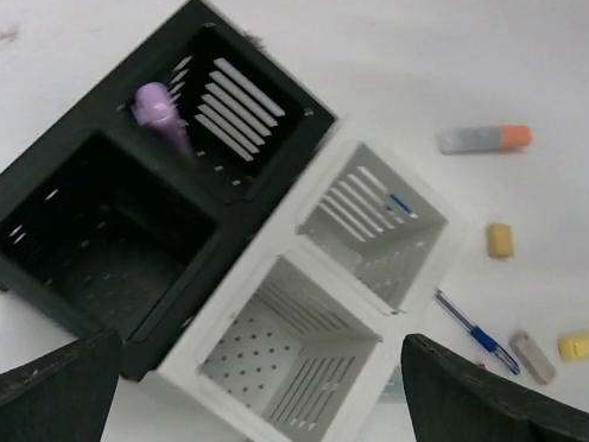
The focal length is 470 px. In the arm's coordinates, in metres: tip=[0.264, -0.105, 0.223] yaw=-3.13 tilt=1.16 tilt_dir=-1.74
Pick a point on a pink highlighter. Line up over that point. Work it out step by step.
Pink highlighter: pixel (162, 114)
Spot straight below the gripper: (203, 359)
Gap right in the picture ≈ -0.028 m
Gap up in the picture ≈ 0.119 m
Picture right, in the arm's axes = (cos(yaw), sin(yaw)) = (cos(-3.13), sin(-3.13)) = (-1.000, -0.012)
Picture up, in the arm's axes = (-sin(yaw), cos(yaw)) = (0.012, -1.000)
Move = gap right × picture right + gap up × picture up = -0.028 × (-1.000, -0.012) + 0.119 × (0.012, -1.000) = (0.029, -0.119) m
Target = tip + move = (0.264, -0.105) + (0.029, -0.119) = (0.293, -0.224) m
Distance to move = √(0.029² + (-0.119)²) = 0.122 m
Lined up before moving (within 0.02 m)? 0.122 ≥ 0.02, so no
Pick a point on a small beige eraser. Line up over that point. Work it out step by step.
Small beige eraser: pixel (501, 240)
Spot straight below the gripper: (203, 359)
Gap right in the picture ≈ 0.323 m
Gap up in the picture ≈ 0.137 m
Picture right, in the arm's axes = (cos(yaw), sin(yaw)) = (cos(-3.13), sin(-3.13)) = (-1.000, -0.012)
Picture up, in the arm's axes = (-sin(yaw), cos(yaw)) = (0.012, -1.000)
Move = gap right × picture right + gap up × picture up = 0.323 × (-1.000, -0.012) + 0.137 × (0.012, -1.000) = (-0.321, -0.141) m
Target = tip + move = (0.264, -0.105) + (-0.321, -0.141) = (-0.057, -0.246) m
Distance to move = √((-0.321)² + (-0.141)²) = 0.351 m
Lined up before moving (within 0.02 m)? 0.351 ≥ 0.02, so no
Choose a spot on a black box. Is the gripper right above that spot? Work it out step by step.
Black box: pixel (43, 191)
Spot straight below the gripper: (203, 359)
Gap right in the picture ≈ -0.077 m
Gap up in the picture ≈ 0.076 m
Picture right, in the arm's axes = (cos(yaw), sin(yaw)) = (cos(-3.13), sin(-3.13)) = (-1.000, -0.012)
Picture up, in the arm's axes = (-sin(yaw), cos(yaw)) = (0.012, -1.000)
Move = gap right × picture right + gap up × picture up = -0.077 × (-1.000, -0.012) + 0.076 × (0.012, -1.000) = (0.078, -0.075) m
Target = tip + move = (0.264, -0.105) + (0.078, -0.075) = (0.342, -0.180) m
Distance to move = √(0.078² + (-0.075)²) = 0.108 m
Lined up (within 0.02 m)? 0.108 ≥ 0.02, so no
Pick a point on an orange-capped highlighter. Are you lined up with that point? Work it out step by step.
Orange-capped highlighter: pixel (482, 139)
Spot straight below the gripper: (203, 359)
Gap right in the picture ≈ 0.309 m
Gap up in the picture ≈ 0.245 m
Picture right, in the arm's axes = (cos(yaw), sin(yaw)) = (cos(-3.13), sin(-3.13)) = (-1.000, -0.012)
Picture up, in the arm's axes = (-sin(yaw), cos(yaw)) = (0.012, -1.000)
Move = gap right × picture right + gap up × picture up = 0.309 × (-1.000, -0.012) + 0.245 × (0.012, -1.000) = (-0.306, -0.249) m
Target = tip + move = (0.264, -0.105) + (-0.306, -0.249) = (-0.042, -0.354) m
Distance to move = √((-0.306)² + (-0.249)²) = 0.395 m
Lined up (within 0.02 m)? 0.395 ≥ 0.02, so no
